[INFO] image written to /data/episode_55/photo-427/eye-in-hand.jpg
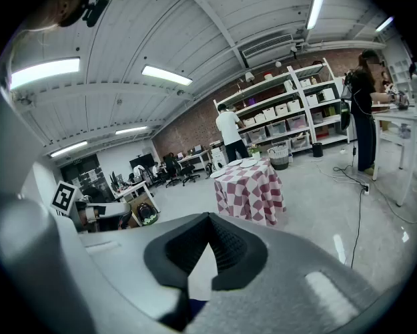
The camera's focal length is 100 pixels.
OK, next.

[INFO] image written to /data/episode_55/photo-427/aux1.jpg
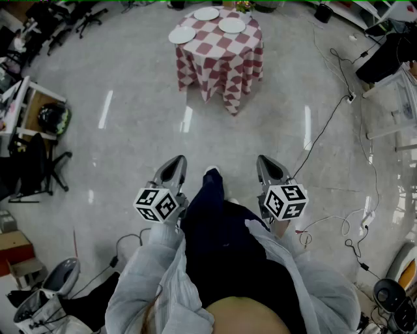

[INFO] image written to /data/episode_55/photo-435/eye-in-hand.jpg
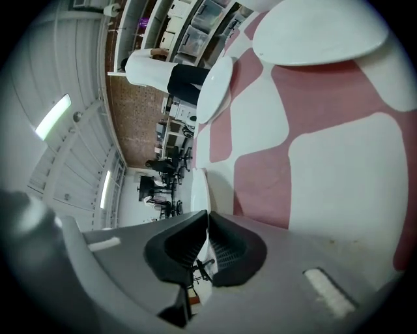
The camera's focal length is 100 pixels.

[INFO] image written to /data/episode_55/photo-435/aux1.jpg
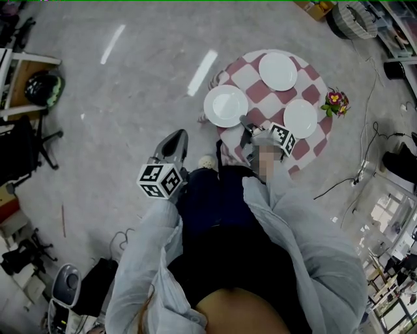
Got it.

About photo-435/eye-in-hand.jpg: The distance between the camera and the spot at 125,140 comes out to 2.80 m.
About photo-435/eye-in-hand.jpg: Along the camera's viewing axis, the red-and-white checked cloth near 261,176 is 0.09 m out.
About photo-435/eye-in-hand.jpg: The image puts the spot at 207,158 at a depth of 0.19 m.
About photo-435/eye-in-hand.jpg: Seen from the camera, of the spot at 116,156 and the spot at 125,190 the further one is the spot at 125,190.
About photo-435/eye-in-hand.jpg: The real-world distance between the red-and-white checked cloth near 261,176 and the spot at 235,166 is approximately 0.04 m.
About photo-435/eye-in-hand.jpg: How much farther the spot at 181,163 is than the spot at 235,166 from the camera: 3.21 m.
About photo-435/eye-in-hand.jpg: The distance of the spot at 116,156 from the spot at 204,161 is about 4.89 m.
